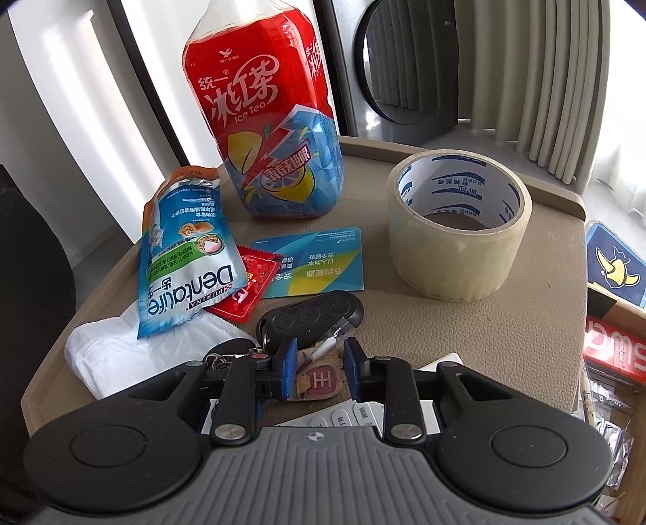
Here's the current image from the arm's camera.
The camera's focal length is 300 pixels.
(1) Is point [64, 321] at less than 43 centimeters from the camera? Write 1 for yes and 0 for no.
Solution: 0
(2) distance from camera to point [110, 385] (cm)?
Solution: 14.3 centimeters.
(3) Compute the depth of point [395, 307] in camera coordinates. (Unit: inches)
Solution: 7.1 inches.
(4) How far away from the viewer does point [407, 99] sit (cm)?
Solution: 113.9 centimeters.
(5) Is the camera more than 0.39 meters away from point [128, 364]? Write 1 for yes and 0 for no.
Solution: 0
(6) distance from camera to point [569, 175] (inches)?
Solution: 31.1 inches.
